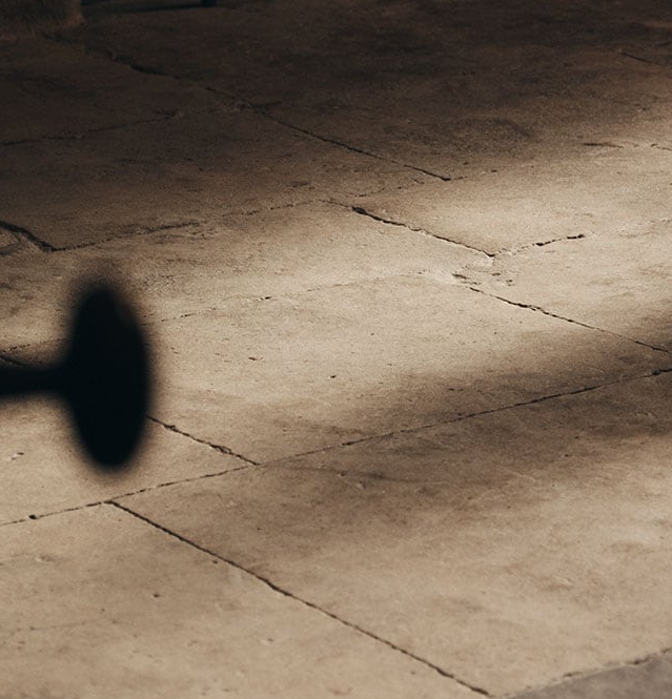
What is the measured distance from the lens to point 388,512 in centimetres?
398

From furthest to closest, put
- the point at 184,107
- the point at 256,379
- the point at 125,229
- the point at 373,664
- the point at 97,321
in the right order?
the point at 184,107, the point at 125,229, the point at 256,379, the point at 373,664, the point at 97,321

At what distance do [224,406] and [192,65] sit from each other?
9.22ft

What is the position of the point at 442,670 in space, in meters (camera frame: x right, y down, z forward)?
(0.16, 0.48, 3.39)

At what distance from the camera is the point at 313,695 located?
10.9 feet

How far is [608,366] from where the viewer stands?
468 cm

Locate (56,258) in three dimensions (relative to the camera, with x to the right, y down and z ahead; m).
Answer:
(-0.65, -0.21, 5.44)

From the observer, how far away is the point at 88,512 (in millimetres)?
4040

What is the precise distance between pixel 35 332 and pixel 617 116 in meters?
2.22

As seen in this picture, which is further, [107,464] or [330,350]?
[330,350]

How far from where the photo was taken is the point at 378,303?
5.07m

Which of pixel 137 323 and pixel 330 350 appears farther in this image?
pixel 330 350

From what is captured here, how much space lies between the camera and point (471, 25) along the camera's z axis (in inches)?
294

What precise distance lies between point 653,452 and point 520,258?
123cm

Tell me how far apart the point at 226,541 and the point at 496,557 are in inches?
18.2

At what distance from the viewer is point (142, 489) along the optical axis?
4110 millimetres

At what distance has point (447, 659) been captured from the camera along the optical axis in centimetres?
342

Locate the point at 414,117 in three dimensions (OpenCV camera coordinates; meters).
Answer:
(0.22, -0.66, 6.53)

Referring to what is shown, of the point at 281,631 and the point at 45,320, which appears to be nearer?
the point at 281,631

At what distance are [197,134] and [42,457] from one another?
2275mm

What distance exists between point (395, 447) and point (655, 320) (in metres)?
0.91

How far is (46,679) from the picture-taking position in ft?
11.2

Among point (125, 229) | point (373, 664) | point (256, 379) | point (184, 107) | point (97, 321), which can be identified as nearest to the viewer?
point (97, 321)
